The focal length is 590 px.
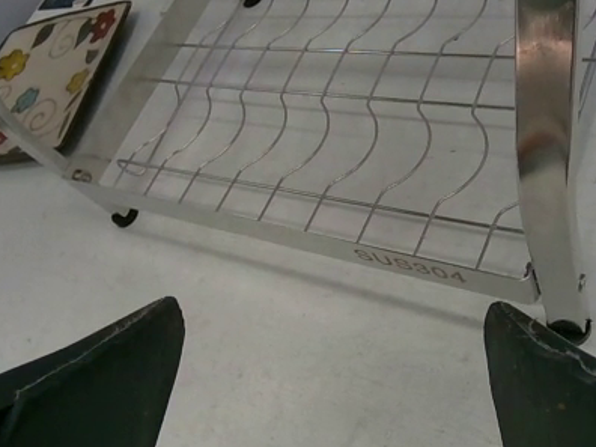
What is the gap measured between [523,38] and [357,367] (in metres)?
0.23

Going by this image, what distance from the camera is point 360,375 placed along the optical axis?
35.8cm

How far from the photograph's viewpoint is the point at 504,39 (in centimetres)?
43.7

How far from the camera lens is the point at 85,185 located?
459mm

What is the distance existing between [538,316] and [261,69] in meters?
0.35

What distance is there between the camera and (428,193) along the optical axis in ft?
1.32

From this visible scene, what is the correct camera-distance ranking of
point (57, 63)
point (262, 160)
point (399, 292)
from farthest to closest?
point (57, 63) > point (262, 160) > point (399, 292)

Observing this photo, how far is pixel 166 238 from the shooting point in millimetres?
500

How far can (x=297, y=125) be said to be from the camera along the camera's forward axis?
496 mm

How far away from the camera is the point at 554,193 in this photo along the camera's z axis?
0.695 ft

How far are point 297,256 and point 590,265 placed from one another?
0.20 m

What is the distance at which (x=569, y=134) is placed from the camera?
7.65 inches

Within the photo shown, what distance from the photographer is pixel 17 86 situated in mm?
736

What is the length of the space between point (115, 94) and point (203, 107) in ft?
0.29

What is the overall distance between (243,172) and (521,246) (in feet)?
0.79

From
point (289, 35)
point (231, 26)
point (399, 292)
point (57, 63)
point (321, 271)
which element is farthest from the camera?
point (57, 63)

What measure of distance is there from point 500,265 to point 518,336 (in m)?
0.25

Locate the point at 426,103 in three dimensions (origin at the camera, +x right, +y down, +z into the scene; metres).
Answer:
(0.097, -0.091, 0.442)

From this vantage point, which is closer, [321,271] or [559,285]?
[559,285]

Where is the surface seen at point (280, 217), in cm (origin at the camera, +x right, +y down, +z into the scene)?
(-1.2, -0.4, 45.3)

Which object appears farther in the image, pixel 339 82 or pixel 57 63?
pixel 57 63

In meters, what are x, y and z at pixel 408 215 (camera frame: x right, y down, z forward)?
(0.076, -0.005, 0.400)

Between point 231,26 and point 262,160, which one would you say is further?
point 231,26
